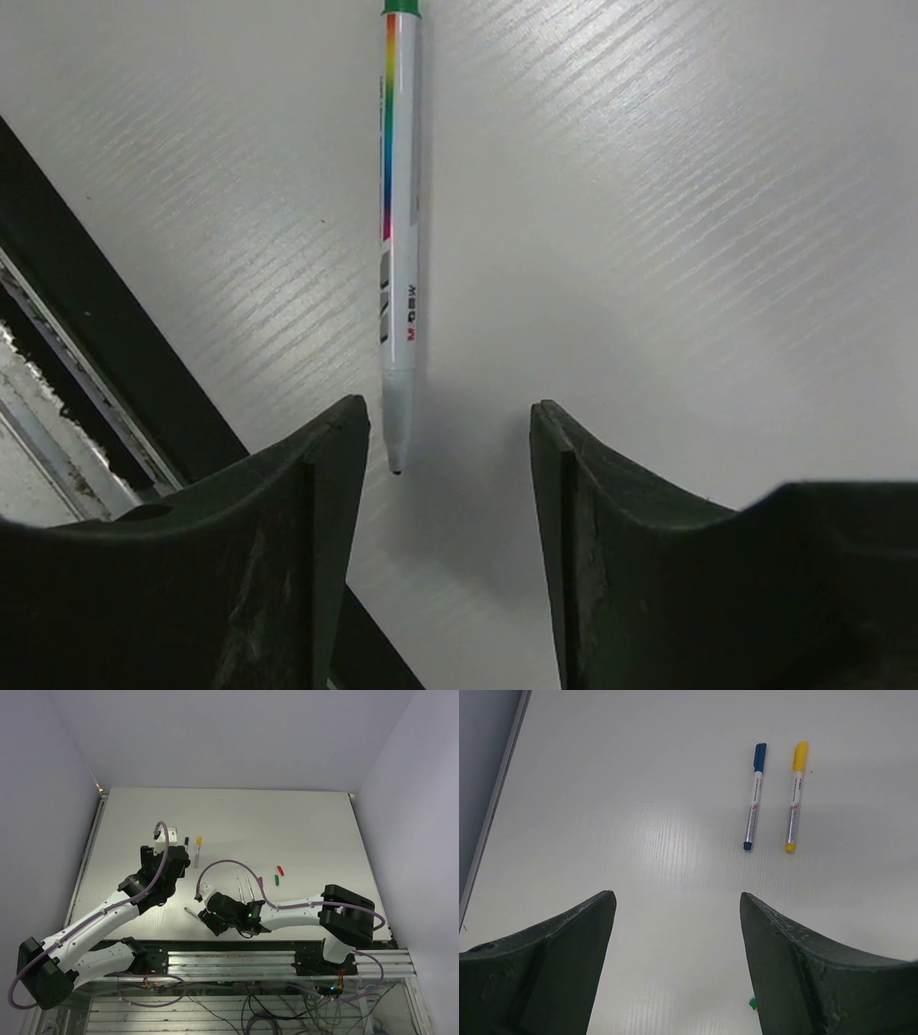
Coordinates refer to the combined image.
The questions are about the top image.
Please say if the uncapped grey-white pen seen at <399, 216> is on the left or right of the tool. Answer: Going by the photo, left.
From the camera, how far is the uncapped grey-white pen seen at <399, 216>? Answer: Maybe 15.4cm.
